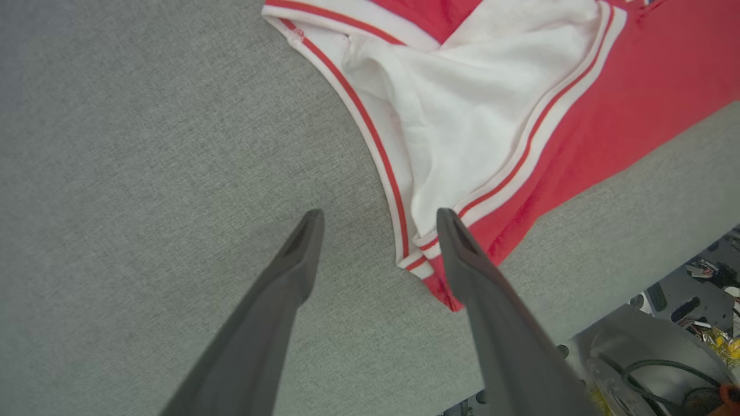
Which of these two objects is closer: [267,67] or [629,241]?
[267,67]

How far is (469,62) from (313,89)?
0.260 ft

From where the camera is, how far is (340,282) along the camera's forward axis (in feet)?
0.551

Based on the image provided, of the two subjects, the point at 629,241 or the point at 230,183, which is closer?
the point at 230,183

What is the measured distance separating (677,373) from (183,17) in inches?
19.78

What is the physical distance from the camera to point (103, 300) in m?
0.160

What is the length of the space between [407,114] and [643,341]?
0.413m

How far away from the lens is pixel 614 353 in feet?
1.101

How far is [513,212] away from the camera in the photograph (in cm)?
15.4

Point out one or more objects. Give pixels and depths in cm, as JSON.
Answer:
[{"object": "garment", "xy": [462, 115], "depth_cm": 14.2}]

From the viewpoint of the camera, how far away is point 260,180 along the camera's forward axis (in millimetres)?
154

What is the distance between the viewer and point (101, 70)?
0.471 feet

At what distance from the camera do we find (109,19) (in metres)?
0.141

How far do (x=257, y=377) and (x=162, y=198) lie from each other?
5.37 inches

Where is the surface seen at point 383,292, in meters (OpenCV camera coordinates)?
(0.008, 0.058, 0.172)

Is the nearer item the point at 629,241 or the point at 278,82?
the point at 278,82

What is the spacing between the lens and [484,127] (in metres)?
0.144

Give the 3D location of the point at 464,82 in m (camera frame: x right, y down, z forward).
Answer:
(0.045, -0.055, 0.135)
